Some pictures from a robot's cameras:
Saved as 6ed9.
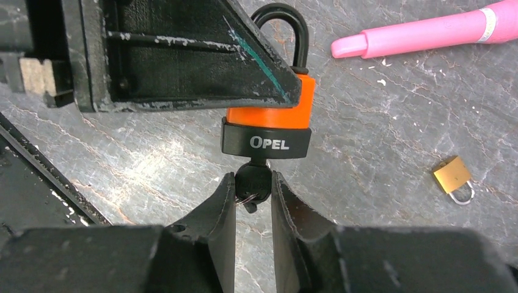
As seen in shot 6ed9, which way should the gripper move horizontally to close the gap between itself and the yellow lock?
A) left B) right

B

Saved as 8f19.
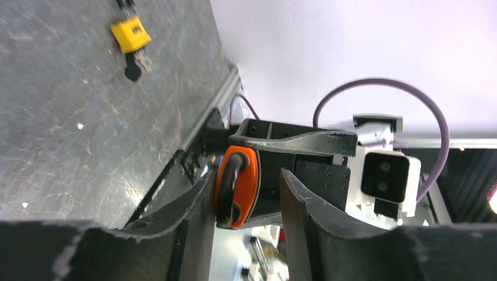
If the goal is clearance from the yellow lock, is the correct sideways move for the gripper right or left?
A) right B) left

A

